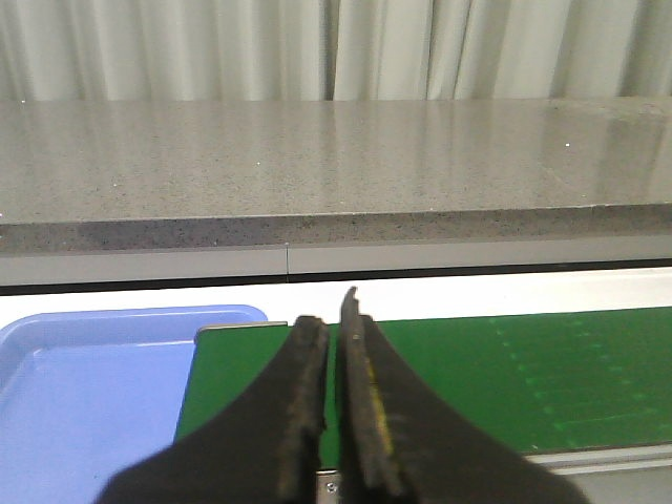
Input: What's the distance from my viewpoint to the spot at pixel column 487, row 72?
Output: Around 47 inches
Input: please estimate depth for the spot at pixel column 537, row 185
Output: Around 28 inches
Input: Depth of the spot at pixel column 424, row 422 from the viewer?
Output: Around 3 inches
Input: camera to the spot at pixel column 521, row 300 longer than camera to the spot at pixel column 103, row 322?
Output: Yes
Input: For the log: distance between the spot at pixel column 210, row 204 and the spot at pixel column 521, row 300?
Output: Around 15 inches
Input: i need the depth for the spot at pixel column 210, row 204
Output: Around 25 inches
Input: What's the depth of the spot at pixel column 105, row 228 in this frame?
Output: Around 23 inches
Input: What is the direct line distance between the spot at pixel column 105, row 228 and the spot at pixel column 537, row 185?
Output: Around 22 inches
